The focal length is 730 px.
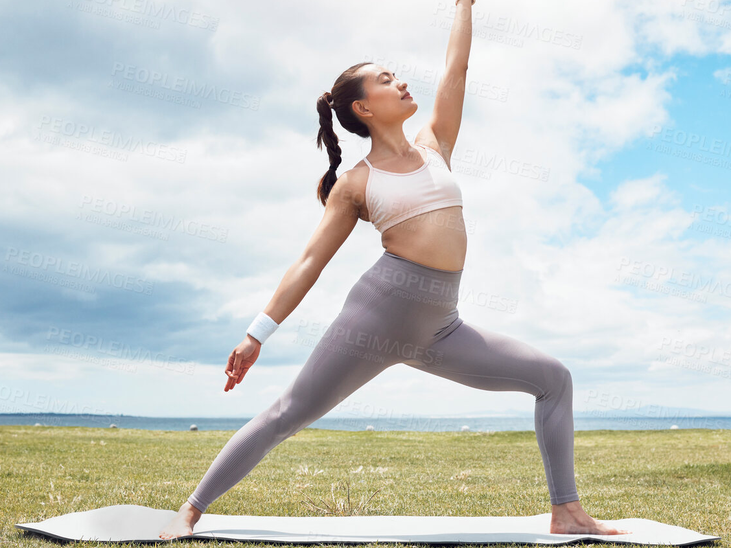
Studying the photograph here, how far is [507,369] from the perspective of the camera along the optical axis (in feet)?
15.6

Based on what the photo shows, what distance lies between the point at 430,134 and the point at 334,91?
2.53 ft

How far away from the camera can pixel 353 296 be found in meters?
4.65

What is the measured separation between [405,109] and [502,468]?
7708 millimetres

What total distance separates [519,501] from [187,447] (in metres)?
9.81

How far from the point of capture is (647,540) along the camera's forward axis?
4.51m

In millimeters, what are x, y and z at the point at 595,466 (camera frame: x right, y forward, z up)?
(3627, 11659, -3018)

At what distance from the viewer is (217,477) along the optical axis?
4708 millimetres

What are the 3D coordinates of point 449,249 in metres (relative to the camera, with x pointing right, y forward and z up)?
(0.52, 4.52, 0.15)

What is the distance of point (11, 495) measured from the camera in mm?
6897

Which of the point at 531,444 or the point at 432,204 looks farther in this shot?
the point at 531,444

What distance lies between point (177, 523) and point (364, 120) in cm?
281

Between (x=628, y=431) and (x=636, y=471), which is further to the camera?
(x=628, y=431)

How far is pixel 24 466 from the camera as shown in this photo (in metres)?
9.87

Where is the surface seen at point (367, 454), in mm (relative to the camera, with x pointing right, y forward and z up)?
(52, 13973, -3365)

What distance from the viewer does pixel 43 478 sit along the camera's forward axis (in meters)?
8.41

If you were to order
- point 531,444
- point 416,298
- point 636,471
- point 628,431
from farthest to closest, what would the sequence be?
1. point 628,431
2. point 531,444
3. point 636,471
4. point 416,298

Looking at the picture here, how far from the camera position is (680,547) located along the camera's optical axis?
4433 millimetres

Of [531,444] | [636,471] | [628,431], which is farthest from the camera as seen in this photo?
[628,431]

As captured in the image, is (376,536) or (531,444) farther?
(531,444)

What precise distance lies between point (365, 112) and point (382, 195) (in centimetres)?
61

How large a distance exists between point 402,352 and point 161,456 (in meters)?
9.24

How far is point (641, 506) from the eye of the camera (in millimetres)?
6661
